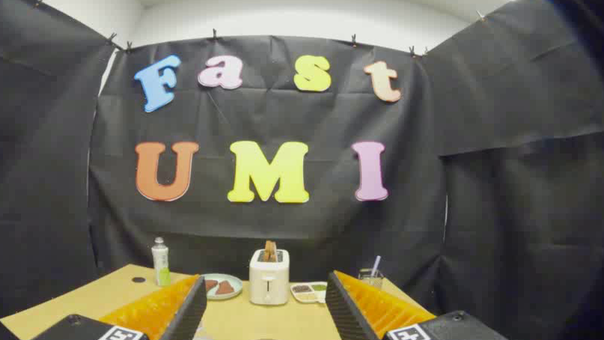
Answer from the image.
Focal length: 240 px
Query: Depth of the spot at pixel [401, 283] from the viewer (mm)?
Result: Maybe 975 mm.
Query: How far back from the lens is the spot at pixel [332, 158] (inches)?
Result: It's 41.5 in away.
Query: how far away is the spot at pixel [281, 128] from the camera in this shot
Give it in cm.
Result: About 106.6 cm.
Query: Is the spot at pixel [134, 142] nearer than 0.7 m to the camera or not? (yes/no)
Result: no
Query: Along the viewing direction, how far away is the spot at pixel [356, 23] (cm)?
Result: About 127.3 cm from the camera.
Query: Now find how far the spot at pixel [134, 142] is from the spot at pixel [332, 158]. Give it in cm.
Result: Around 93.0 cm, point to point.
